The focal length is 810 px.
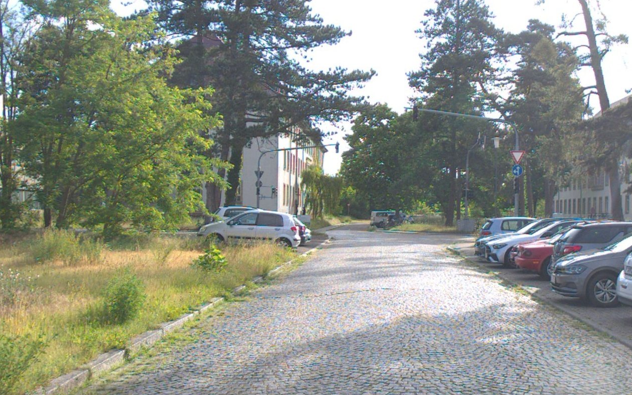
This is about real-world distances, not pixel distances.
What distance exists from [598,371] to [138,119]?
2169 cm

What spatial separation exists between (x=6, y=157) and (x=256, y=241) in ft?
30.4

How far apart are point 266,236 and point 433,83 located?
147ft

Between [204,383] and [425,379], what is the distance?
207cm

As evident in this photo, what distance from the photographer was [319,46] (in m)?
50.6

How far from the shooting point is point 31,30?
27.9 meters

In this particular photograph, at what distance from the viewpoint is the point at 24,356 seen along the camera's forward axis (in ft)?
22.9

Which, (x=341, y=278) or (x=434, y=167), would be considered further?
(x=434, y=167)

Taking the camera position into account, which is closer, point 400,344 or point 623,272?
point 400,344

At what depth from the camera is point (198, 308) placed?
501 inches

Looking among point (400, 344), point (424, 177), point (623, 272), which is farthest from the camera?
point (424, 177)

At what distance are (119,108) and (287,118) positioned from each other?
21.1 meters

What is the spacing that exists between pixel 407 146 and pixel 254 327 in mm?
63521

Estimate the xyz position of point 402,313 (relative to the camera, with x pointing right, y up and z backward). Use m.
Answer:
(1.35, -1.71, -12.43)

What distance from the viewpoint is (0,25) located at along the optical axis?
29406 mm

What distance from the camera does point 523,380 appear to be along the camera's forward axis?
754 cm

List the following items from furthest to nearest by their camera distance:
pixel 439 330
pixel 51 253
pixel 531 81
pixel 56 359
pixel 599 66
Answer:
pixel 531 81 > pixel 599 66 > pixel 51 253 > pixel 439 330 > pixel 56 359

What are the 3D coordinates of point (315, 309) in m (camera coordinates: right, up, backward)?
(0.00, -1.72, -13.00)

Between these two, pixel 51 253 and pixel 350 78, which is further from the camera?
pixel 350 78

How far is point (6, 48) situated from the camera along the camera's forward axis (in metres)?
26.5

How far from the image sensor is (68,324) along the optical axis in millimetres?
9652

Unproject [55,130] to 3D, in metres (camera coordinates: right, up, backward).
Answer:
(-8.19, 2.00, -26.23)

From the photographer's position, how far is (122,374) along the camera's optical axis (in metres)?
8.27
